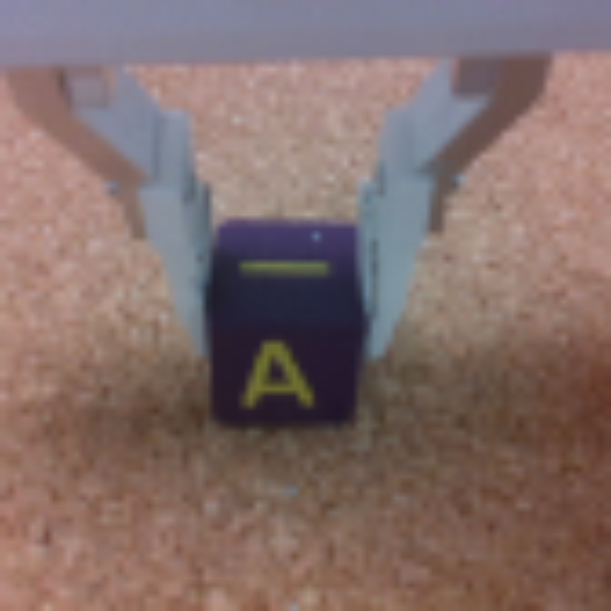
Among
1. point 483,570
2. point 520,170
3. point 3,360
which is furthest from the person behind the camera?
point 520,170

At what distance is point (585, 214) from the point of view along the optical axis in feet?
0.805

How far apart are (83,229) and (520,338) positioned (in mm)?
137

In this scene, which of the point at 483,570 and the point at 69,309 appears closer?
the point at 483,570

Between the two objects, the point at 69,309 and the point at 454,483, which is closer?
the point at 454,483

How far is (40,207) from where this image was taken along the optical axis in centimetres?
25.0

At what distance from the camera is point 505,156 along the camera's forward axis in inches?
10.58

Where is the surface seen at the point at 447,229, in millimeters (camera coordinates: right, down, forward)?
(42, -24, 241)

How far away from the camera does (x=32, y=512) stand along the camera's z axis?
6.80 inches

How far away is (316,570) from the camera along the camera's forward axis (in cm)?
16.3

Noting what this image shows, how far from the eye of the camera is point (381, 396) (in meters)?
0.195

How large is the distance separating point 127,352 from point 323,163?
0.100 meters

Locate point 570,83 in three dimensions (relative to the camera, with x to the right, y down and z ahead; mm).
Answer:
(102, -88, 305)

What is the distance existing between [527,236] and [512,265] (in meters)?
0.015

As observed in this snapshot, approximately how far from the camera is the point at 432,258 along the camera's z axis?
0.761 ft

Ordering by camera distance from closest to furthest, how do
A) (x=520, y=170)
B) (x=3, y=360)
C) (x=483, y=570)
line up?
(x=483, y=570) → (x=3, y=360) → (x=520, y=170)

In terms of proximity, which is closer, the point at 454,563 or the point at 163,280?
the point at 454,563

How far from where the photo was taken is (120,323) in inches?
8.38

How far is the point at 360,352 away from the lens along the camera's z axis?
17.5 cm

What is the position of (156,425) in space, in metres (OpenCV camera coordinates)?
(-0.039, 0.029, 0.189)

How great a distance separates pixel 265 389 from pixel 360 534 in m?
0.040

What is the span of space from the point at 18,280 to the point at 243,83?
0.126 metres

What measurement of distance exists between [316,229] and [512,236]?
82 mm
